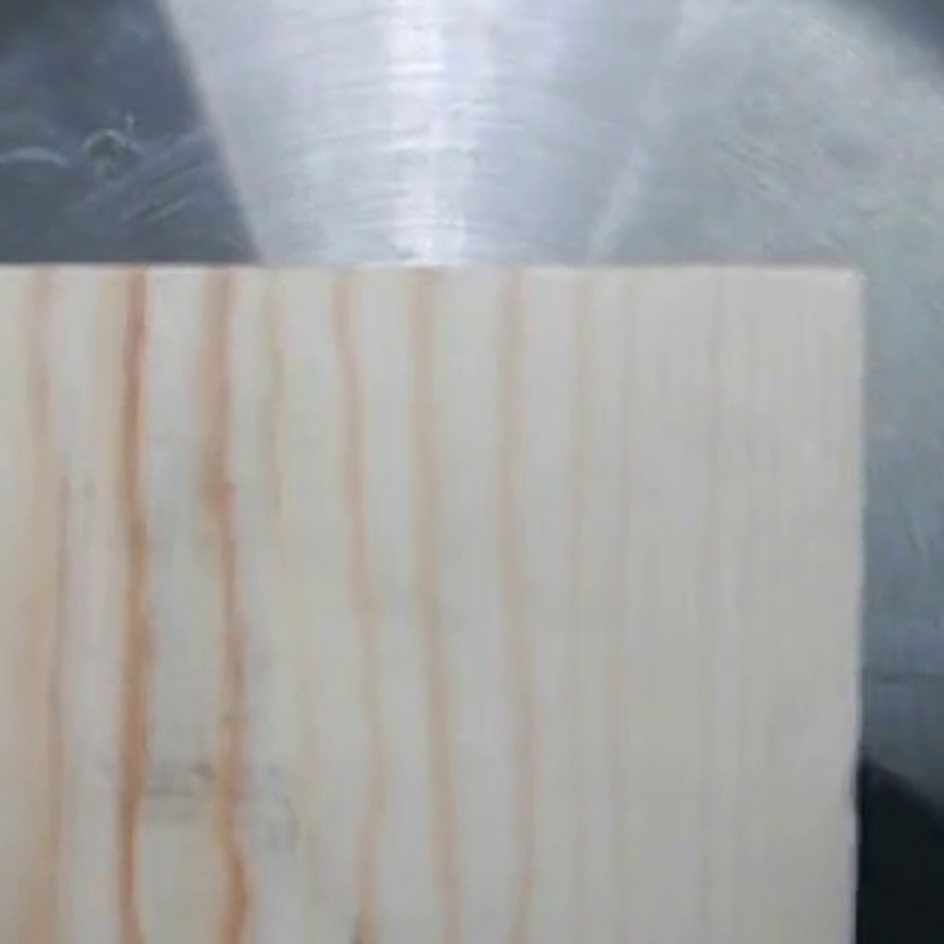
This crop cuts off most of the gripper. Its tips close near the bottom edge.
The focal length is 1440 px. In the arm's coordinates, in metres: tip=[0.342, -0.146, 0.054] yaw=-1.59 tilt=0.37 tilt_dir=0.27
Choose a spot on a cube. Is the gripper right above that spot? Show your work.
Cube: at (386, 730)
Where the gripper would land: (283, 929)
Offset right in the image ≈ 0.009 m
Offset up in the image ≈ 0.016 m
Image right, in the arm's axes = (cos(yaw), sin(yaw)) = (cos(-1.59), sin(-1.59)) = (-0.019, -1.000)
Image up, in the arm's axes = (-sin(yaw), cos(yaw)) = (1.000, -0.019)
Move = offset right × image right + offset up × image up = 0.009 × (-0.019, -1.000) + 0.016 × (1.000, -0.019) = (0.016, -0.009) m
Goal = tip + move = (0.342, -0.146) + (0.016, -0.009) = (0.358, -0.155) m
Length of the move = √(0.016² + (-0.009)²) = 0.018 m
Lined up (within 0.02 m)? 0.018 < 0.02, so yes
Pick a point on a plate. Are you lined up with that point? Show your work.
Plate: at (504, 80)
Where the gripper would land: (283, 929)
Offset right in the image ≈ 0.022 m
Offset up in the image ≈ 0.092 m
Image right, in the arm's axes = (cos(yaw), sin(yaw)) = (cos(-1.59), sin(-1.59)) = (-0.019, -1.000)
Image up, in the arm's axes = (-sin(yaw), cos(yaw)) = (1.000, -0.019)
Move = offset right × image right + offset up × image up = 0.022 × (-0.019, -1.000) + 0.092 × (1.000, -0.019) = (0.092, -0.024) m
Goal = tip + move = (0.342, -0.146) + (0.092, -0.024) = (0.434, -0.170) m
Length of the move = √(0.092² + (-0.024)²) = 0.095 m
Lined up (within 0.02 m)? 0.095 ≥ 0.02, so no
